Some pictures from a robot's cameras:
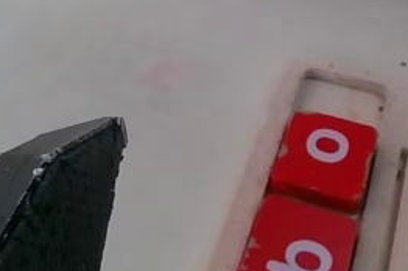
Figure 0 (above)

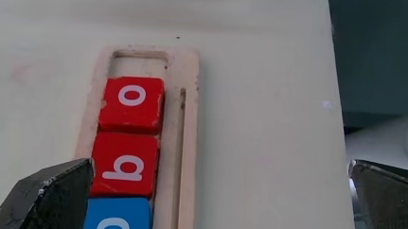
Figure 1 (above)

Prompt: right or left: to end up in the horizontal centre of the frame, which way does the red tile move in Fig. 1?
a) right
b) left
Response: a) right

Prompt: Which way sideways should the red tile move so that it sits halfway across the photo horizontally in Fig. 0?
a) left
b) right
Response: a) left

